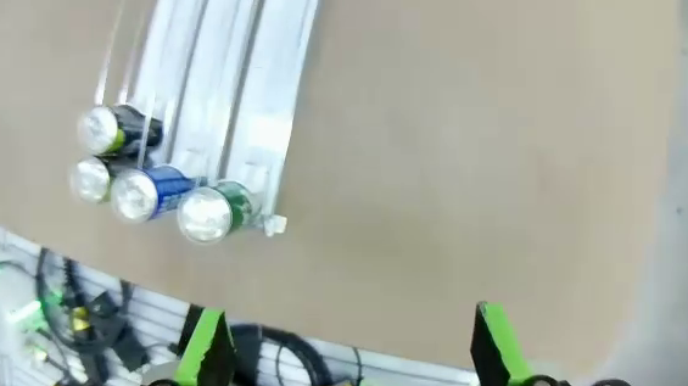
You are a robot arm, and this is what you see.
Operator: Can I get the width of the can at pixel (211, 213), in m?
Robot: 0.045 m
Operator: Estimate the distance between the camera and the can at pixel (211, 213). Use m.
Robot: 0.378 m
